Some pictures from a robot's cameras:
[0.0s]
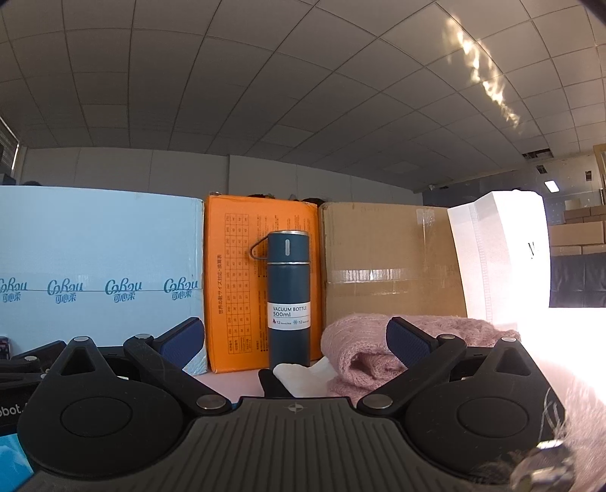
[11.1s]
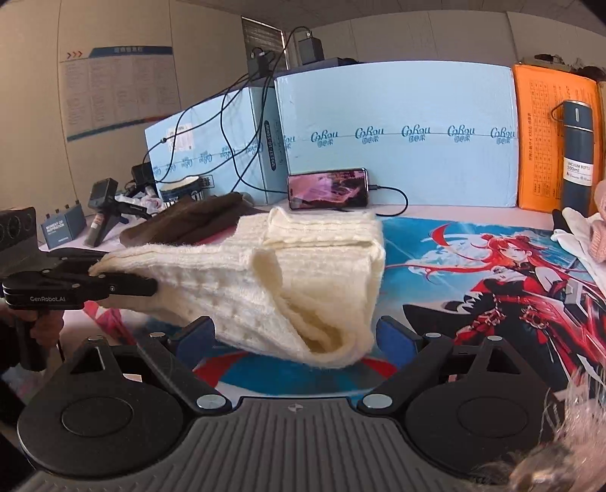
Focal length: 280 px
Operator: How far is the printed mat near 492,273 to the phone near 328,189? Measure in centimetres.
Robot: Close to 36 cm.
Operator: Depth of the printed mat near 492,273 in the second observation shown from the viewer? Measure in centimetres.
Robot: Depth: 25 cm.
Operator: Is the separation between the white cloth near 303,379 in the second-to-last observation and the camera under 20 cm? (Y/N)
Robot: N
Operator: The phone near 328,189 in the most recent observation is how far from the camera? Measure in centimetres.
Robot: About 54 cm from the camera.
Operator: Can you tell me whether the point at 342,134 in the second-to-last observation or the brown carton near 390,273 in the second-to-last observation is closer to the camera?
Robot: The brown carton near 390,273 in the second-to-last observation is in front.
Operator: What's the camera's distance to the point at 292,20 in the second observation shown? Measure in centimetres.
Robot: I'd say 310 cm.
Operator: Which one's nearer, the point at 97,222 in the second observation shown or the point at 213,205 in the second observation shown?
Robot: The point at 213,205 in the second observation shown, I think.
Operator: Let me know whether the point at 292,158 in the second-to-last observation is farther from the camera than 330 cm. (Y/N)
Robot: Y
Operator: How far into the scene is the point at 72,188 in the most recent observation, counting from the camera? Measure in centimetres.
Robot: Looks like 158 cm.
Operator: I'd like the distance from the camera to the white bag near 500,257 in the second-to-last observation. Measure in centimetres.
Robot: 36 cm or so.
